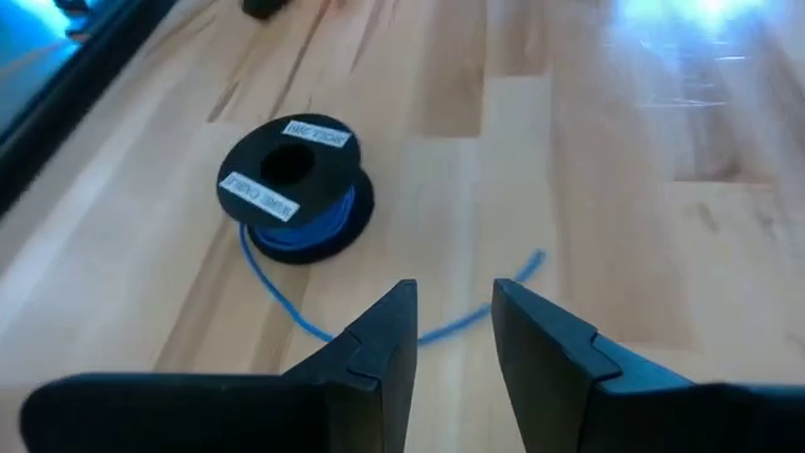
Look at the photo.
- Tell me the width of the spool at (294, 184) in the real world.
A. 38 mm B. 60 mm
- B
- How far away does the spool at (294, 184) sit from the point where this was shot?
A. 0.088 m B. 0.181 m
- B
